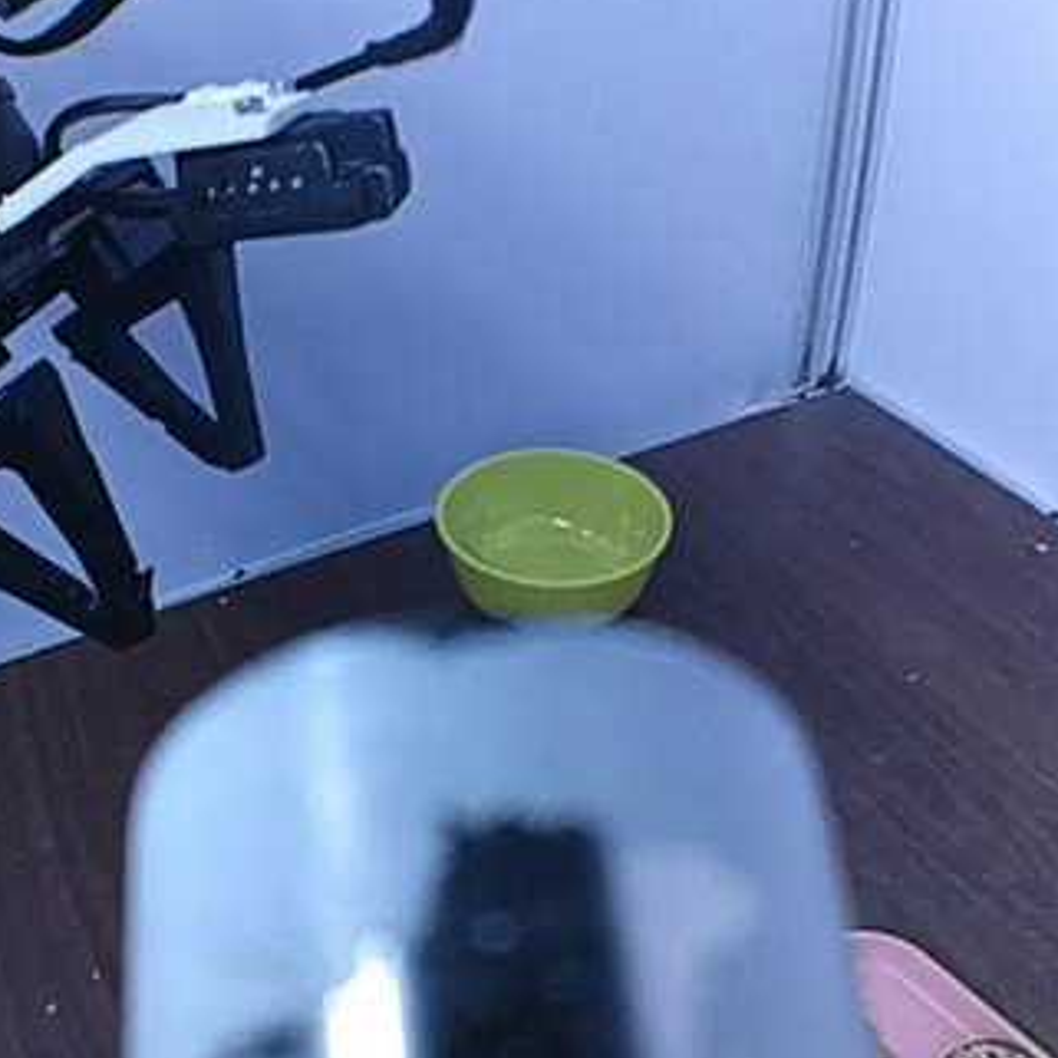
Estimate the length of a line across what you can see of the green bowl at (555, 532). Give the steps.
Physical size ≈ 11.3 cm
Opposite edges: (439, 529), (670, 537)
Size in the image = √((670 − 439)² + (537 − 529)²) = 231 px
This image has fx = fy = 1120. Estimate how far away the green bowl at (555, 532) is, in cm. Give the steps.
Depth = focal length × physical size / size in the image = 1120 × 11.3 / 231 = 54.8 cm
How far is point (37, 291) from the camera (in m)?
0.253
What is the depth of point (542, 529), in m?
0.585
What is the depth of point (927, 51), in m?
0.639
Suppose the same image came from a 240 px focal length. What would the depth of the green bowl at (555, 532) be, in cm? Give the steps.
Depth = focal length × physical size / size in the image = 240 × 11.3 / 231 = 11.7 cm
